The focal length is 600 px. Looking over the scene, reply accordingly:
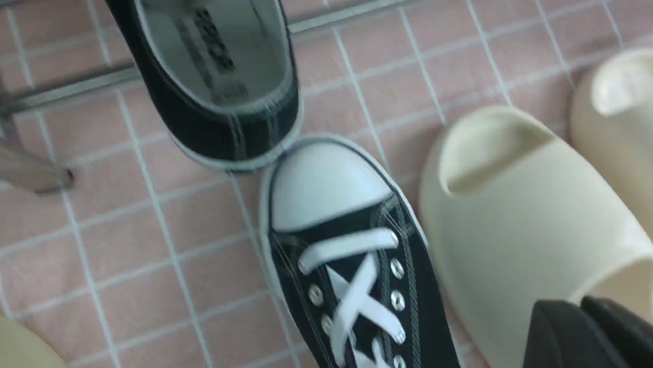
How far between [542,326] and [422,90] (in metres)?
0.320

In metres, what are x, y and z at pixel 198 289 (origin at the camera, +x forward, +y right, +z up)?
(0.371, -0.078, -0.065)

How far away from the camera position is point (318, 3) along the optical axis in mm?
417

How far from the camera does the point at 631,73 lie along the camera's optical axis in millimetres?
393

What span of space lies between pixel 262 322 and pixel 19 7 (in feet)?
0.830

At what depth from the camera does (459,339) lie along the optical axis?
0.383 metres

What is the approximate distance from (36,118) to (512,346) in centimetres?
31.7

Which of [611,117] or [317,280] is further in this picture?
[611,117]

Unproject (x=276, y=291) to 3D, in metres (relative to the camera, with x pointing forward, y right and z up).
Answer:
(0.353, -0.029, -0.063)

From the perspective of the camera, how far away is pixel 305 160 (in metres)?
0.345

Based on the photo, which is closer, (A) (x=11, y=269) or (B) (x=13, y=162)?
(B) (x=13, y=162)

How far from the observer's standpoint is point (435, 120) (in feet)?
1.343

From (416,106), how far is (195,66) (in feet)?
0.577

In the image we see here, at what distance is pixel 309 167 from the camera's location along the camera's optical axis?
341 millimetres

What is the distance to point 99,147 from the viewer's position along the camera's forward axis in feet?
1.253

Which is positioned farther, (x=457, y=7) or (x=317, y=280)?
(x=457, y=7)

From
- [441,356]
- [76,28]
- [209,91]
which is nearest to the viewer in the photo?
[209,91]

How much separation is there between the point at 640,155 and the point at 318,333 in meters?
0.220

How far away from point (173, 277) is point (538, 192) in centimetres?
22.2

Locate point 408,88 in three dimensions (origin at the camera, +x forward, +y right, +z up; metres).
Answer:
(0.412, 0.056, 0.065)

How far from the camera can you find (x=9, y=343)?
1.083 ft

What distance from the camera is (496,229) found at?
34.4 centimetres

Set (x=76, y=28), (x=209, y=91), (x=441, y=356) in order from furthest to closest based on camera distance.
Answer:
(x=76, y=28) → (x=441, y=356) → (x=209, y=91)
